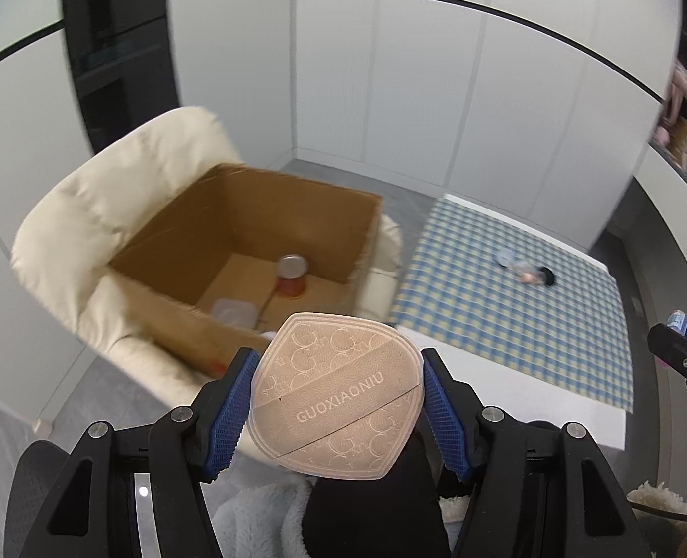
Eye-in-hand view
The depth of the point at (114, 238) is 0.415 m.
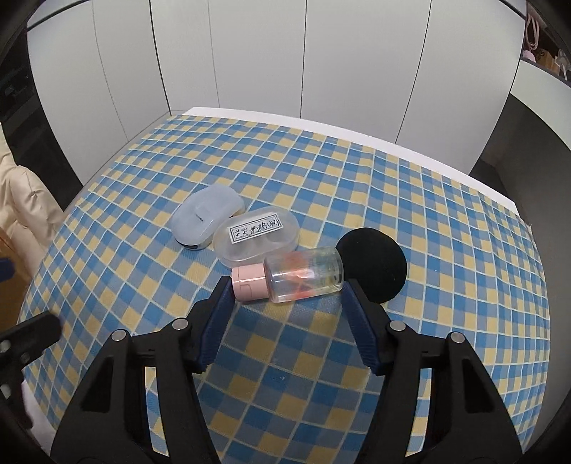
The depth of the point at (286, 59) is 0.745 m.
